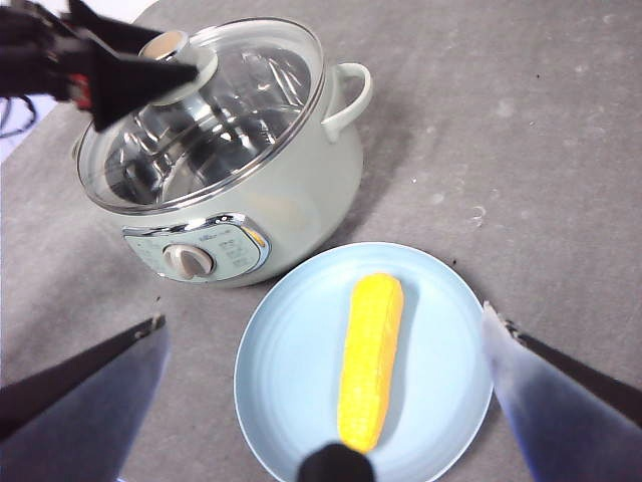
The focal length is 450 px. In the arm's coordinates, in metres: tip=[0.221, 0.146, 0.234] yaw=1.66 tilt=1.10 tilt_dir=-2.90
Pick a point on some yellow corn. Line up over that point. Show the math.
Yellow corn: at (377, 295)
Spot straight below the gripper: below the picture
Gap right in the picture ≈ -0.013 m
Gap up in the picture ≈ 0.124 m
Picture right, in the arm's axes = (cos(yaw), sin(yaw)) = (cos(1.66), sin(1.66)) = (-0.089, 0.996)
Picture up, in the arm's axes = (-sin(yaw), cos(yaw)) = (-0.996, -0.089)
Move = gap right × picture right + gap up × picture up = -0.013 × (-0.089, 0.996) + 0.124 × (-0.996, -0.089) = (-0.122, -0.024) m
Target = tip + move = (0.221, 0.146) + (-0.122, -0.024) = (0.099, 0.122) m
Length of the move = √((-0.122)² + (-0.024)²) = 0.124 m
Lined up before moving (within 0.02 m)? 0.124 ≥ 0.02, so no
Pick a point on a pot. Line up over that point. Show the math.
Pot: at (275, 183)
Spot straight below the gripper: below the picture
Gap right in the picture ≈ -0.073 m
Gap up in the picture ≈ 0.190 m
Picture right, in the arm's axes = (cos(yaw), sin(yaw)) = (cos(1.66), sin(1.66)) = (-0.089, 0.996)
Picture up, in the arm's axes = (-sin(yaw), cos(yaw)) = (-0.996, -0.089)
Move = gap right × picture right + gap up × picture up = -0.073 × (-0.089, 0.996) + 0.190 × (-0.996, -0.089) = (-0.183, -0.090) m
Target = tip + move = (0.221, 0.146) + (-0.183, -0.090) = (0.038, 0.056) m
Length of the move = √((-0.183)² + (-0.090)²) = 0.204 m
Lined up before moving (within 0.02 m)? 0.204 ≥ 0.02, so no
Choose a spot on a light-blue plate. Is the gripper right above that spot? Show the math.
Light-blue plate: at (291, 350)
Spot straight below the gripper: below the picture
Gap right in the picture ≈ -0.096 m
Gap up in the picture ≈ 0.108 m
Picture right, in the arm's axes = (cos(yaw), sin(yaw)) = (cos(1.66), sin(1.66)) = (-0.089, 0.996)
Picture up, in the arm's axes = (-sin(yaw), cos(yaw)) = (-0.996, -0.089)
Move = gap right × picture right + gap up × picture up = -0.096 × (-0.089, 0.996) + 0.108 × (-0.996, -0.089) = (-0.099, -0.105) m
Target = tip + move = (0.221, 0.146) + (-0.099, -0.105) = (0.122, 0.041) m
Length of the move = √((-0.099)² + (-0.105)²) = 0.144 m
Lined up (within 0.02 m)? 0.144 ≥ 0.02, so no
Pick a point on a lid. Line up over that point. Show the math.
Lid: at (204, 136)
Spot straight below the gripper: below the picture
Gap right in the picture ≈ -0.185 m
Gap up in the picture ≈ 0.342 m
Picture right, in the arm's axes = (cos(yaw), sin(yaw)) = (cos(1.66), sin(1.66)) = (-0.089, 0.996)
Picture up, in the arm's axes = (-sin(yaw), cos(yaw)) = (-0.996, -0.089)
Move = gap right × picture right + gap up × picture up = -0.185 × (-0.089, 0.996) + 0.342 × (-0.996, -0.089) = (-0.324, -0.215) m
Target = tip + move = (0.221, 0.146) + (-0.324, -0.215) = (-0.103, -0.069) m
Length of the move = √((-0.324)² + (-0.215)²) = 0.389 m
Lined up before moving (within 0.02 m)? 0.389 ≥ 0.02, so no
